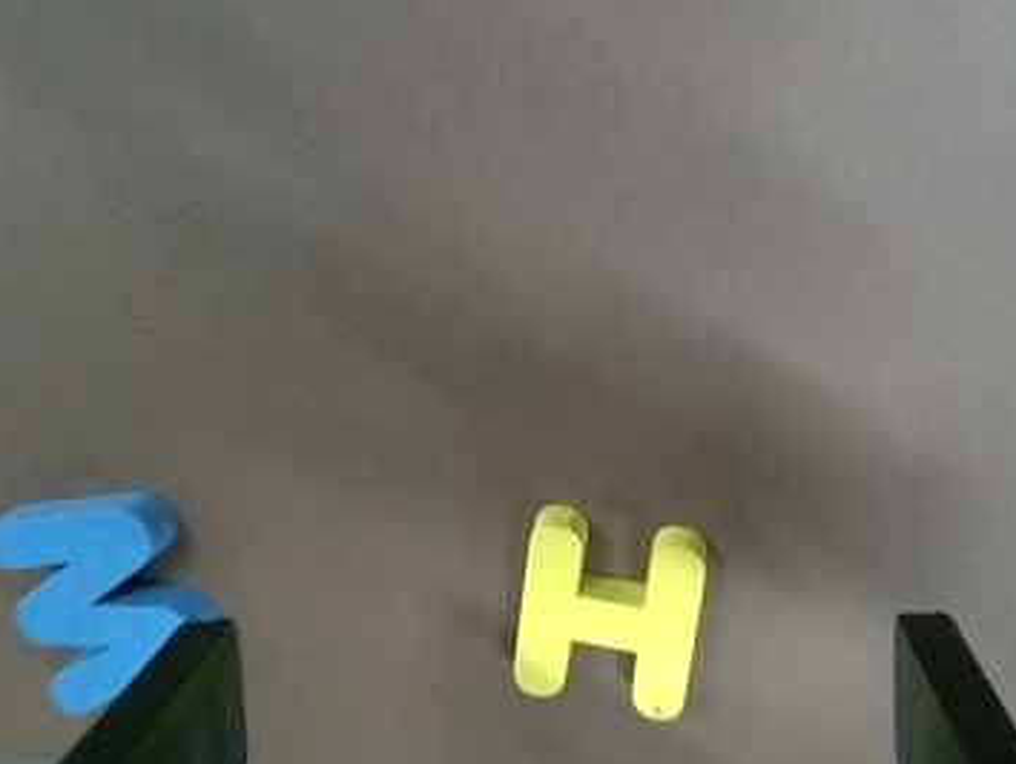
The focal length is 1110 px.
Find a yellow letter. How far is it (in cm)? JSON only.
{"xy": [569, 604], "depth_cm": 18.1}
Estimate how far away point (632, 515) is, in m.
0.186
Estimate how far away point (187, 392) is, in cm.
19.1
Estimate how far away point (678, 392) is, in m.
0.181
